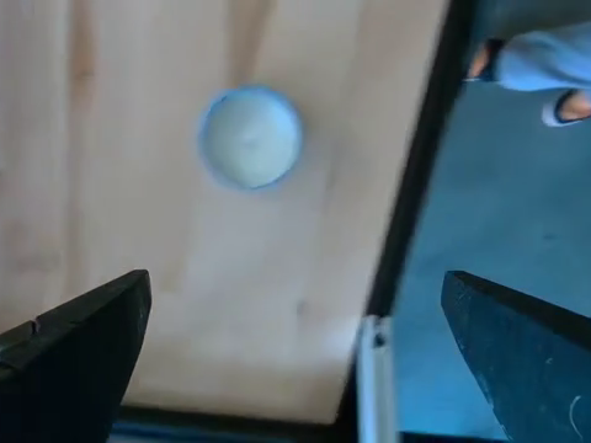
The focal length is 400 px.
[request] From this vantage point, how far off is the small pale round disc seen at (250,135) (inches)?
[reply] 9.3 inches
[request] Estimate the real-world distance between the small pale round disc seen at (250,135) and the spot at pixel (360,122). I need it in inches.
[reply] 3.1 inches
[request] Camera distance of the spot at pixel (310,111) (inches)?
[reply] 10.5 inches
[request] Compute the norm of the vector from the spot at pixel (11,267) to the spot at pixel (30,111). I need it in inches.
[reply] 4.4 inches
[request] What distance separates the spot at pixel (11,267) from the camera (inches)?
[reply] 10.5 inches
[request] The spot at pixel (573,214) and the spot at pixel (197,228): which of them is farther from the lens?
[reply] the spot at pixel (573,214)
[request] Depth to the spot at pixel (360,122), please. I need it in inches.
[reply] 10.7 inches
